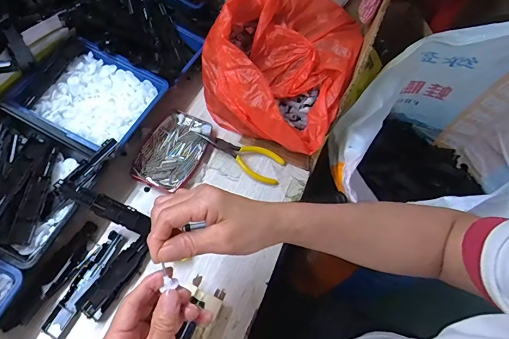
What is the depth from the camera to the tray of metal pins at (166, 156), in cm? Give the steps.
Edges: (190, 115), (154, 186)
Physical size parallel to the image plane ≈ 11.4 cm
Size in pixels = √((190 − 154)² + (186 − 115)²) = 80 px
Focal length ≈ 350 px
Distance = focal length × physical size / size in pixels = 350 × 11.4 / 80 = 49.9 cm
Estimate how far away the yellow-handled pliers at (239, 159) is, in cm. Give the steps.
Edges: (193, 133), (278, 184)
Physical size parallel to the image plane ≈ 14.0 cm
Size in pixels = √((278 − 193)² + (184 − 133)²) = 99 px
Distance = focal length × physical size / size in pixels = 350 × 14.0 / 99 = 49.5 cm
